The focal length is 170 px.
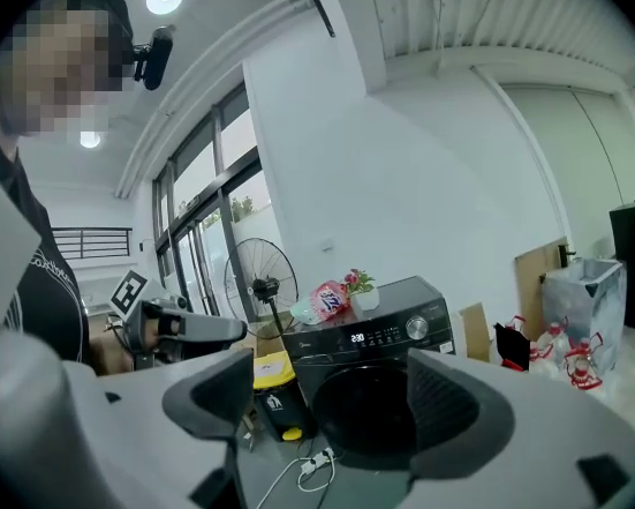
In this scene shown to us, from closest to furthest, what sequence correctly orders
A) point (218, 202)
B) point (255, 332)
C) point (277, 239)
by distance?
point (255, 332), point (277, 239), point (218, 202)

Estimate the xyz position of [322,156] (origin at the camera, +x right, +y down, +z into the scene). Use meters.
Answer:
(0.033, -0.835, 1.388)

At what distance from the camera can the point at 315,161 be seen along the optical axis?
1412mm

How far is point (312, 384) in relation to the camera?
58.1 centimetres

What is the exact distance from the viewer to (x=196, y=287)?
8.399 feet

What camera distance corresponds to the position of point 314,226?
142.5 cm

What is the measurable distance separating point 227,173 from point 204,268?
143.5cm

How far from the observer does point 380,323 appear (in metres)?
0.477

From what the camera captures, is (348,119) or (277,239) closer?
(348,119)

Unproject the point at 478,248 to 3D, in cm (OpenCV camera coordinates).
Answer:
(112.8, -5.9, 94.8)

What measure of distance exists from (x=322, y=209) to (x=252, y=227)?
1.066 m

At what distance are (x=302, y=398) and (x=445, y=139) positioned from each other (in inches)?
81.61

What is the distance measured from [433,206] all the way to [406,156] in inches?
17.01

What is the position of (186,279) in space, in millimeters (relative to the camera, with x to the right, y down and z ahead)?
(-2360, 420, 2711)

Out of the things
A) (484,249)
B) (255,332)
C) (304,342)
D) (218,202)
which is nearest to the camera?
(304,342)

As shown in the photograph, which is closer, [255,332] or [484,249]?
[484,249]

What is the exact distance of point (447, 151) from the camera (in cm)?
101.9

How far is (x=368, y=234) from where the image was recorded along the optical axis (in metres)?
1.265

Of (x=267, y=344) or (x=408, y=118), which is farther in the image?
(x=267, y=344)

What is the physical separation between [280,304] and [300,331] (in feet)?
3.062

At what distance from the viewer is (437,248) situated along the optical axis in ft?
3.520

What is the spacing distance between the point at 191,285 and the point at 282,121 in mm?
2803

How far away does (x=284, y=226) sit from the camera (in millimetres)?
1528
